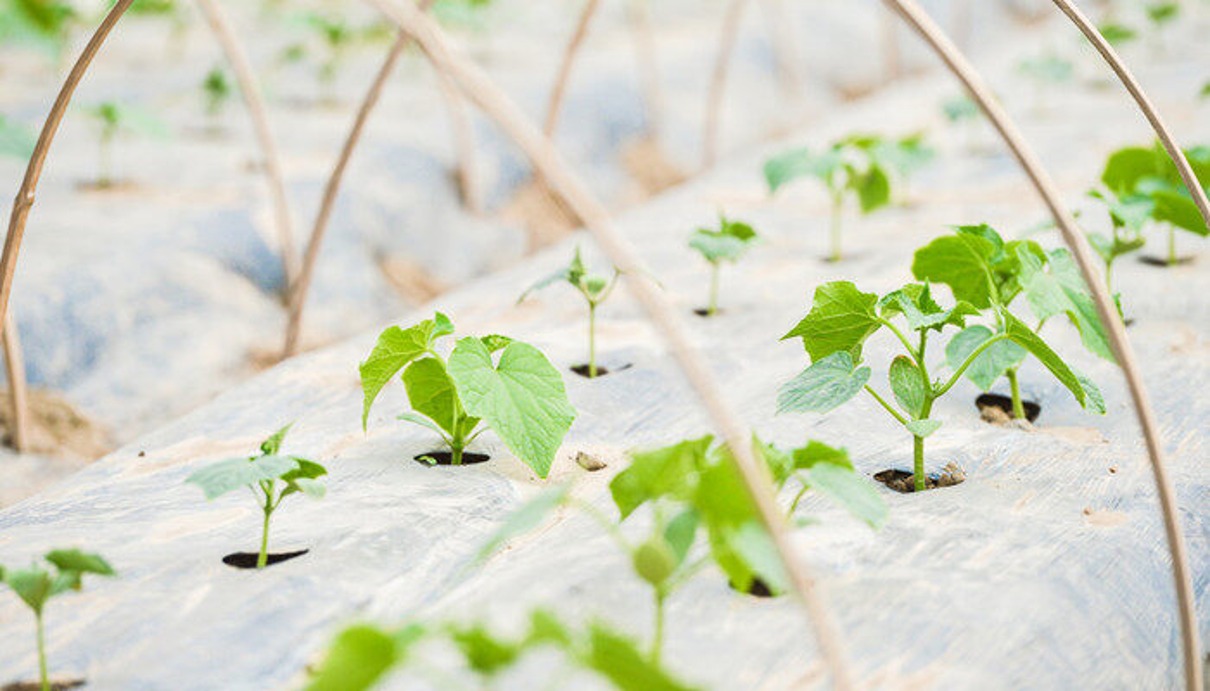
[request] How far away from the viewer does the planting hole seen at (x=251, y=558) sit? A rough figure will do.
[reply] About 1002 mm
[request] Identify whichever of the green leaf seen at (x=515, y=398) and pixel (x=1048, y=403) lies farther from the camera.
[reply] Pixel (x=1048, y=403)
[request] Guess how far the small sprout seen at (x=474, y=389) is from the lens. A rough figure will do.
[reply] About 1027 mm
[request] please estimate depth for the young seedling seen at (x=913, y=367)
A rough figure will do.
[reply] About 1057 mm
[request] How far is the young seedling seen at (x=913, y=367) to the green leaf seen at (x=515, y=398)? A rough figure will do.
[reply] About 270 mm
[request] Depth to pixel (x=235, y=589), please. A rough figure will do.
[reply] About 957 mm
[request] Tell me the distance from the viewpoint to pixel (x=979, y=572). A rough figure will do.
[reply] About 963 mm
[request] From where this photo was taken, how far away is pixel (x=292, y=532)? A rough figure will do.
[reply] About 1018 mm
